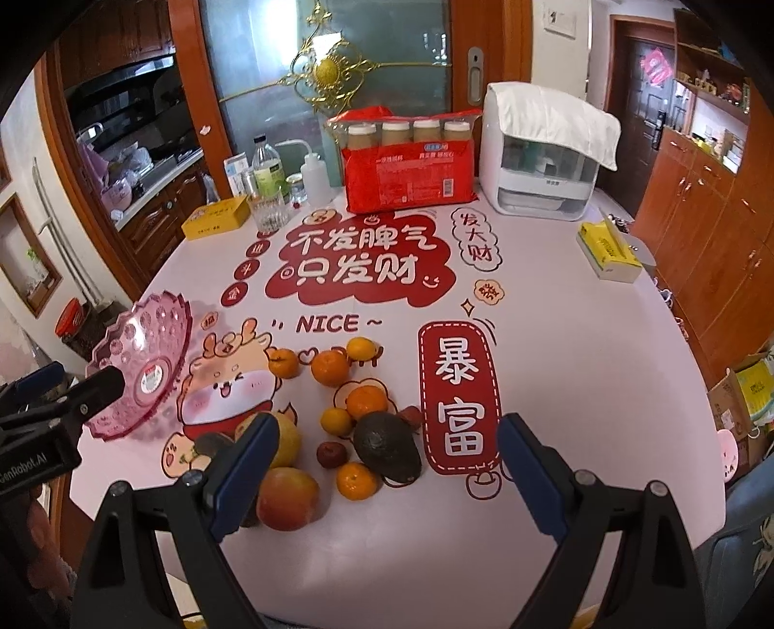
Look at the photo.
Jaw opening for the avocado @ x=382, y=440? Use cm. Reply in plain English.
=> 5.5 cm wide.
